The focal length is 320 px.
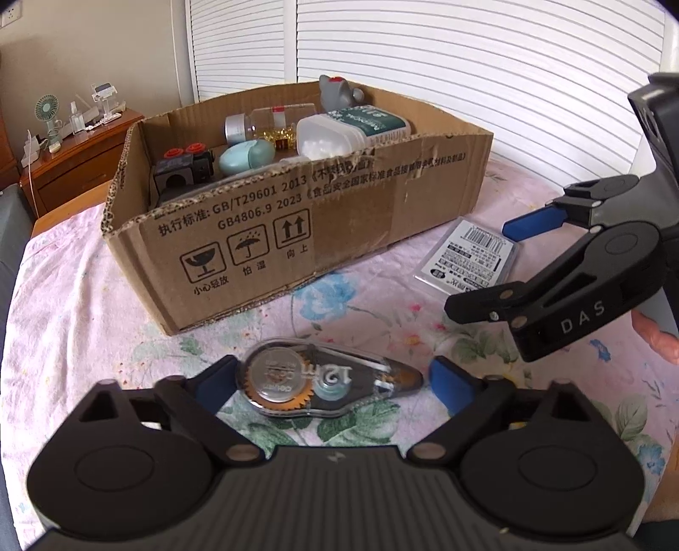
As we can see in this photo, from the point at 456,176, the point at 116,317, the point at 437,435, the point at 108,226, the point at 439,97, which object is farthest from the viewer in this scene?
the point at 439,97

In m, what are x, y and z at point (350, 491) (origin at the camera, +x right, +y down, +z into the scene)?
(0.002, 0.038, 0.049)

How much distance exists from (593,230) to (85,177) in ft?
3.791

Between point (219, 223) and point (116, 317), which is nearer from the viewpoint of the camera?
point (219, 223)

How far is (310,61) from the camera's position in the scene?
61.7 centimetres

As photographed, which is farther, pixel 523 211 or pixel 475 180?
pixel 523 211

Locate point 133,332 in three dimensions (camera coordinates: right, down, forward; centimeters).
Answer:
(-12.6, 3.0, 16.5)

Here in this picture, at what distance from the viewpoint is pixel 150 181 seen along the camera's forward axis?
0.265 metres

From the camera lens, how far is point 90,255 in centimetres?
21.3

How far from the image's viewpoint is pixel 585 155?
0.344 m

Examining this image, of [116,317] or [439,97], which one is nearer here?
[116,317]

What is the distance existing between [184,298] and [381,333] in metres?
0.107

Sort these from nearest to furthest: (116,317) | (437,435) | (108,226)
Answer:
(437,435) < (108,226) < (116,317)

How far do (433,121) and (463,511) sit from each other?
0.907ft

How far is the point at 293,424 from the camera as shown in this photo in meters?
0.133

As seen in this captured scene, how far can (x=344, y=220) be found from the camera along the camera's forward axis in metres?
0.175

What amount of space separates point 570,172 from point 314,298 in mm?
468

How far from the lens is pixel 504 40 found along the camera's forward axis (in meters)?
0.327

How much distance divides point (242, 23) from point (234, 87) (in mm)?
260

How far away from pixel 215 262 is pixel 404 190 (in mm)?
117

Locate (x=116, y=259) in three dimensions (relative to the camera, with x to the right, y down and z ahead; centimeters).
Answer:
(-9.8, -1.1, 11.6)

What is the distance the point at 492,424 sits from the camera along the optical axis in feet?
0.237

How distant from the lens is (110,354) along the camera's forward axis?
153mm
